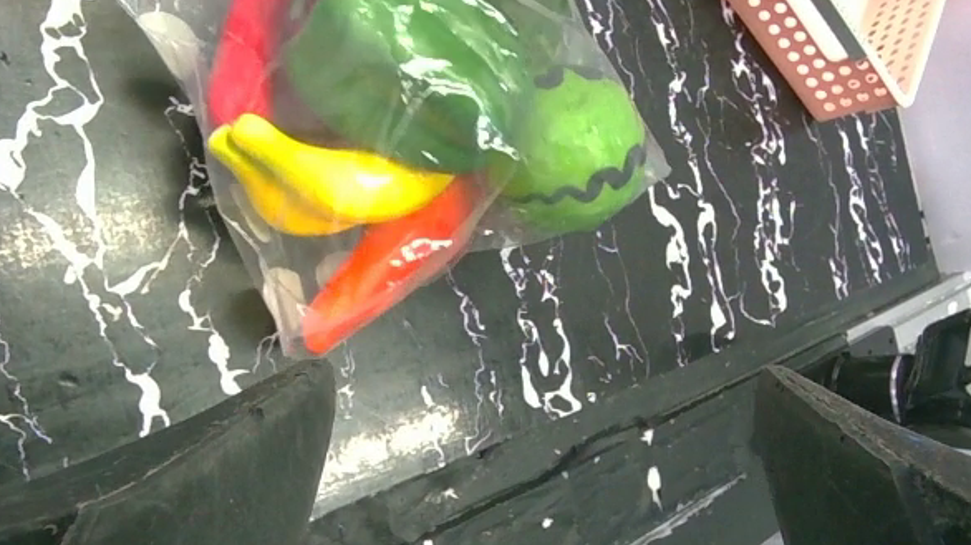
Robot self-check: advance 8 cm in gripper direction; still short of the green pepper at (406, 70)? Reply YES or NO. YES
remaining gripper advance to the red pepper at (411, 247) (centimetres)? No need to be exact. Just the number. 12
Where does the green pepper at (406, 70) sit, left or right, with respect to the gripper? left
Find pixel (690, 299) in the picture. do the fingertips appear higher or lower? lower
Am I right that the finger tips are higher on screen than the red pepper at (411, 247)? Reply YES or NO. NO
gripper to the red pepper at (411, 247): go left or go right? left
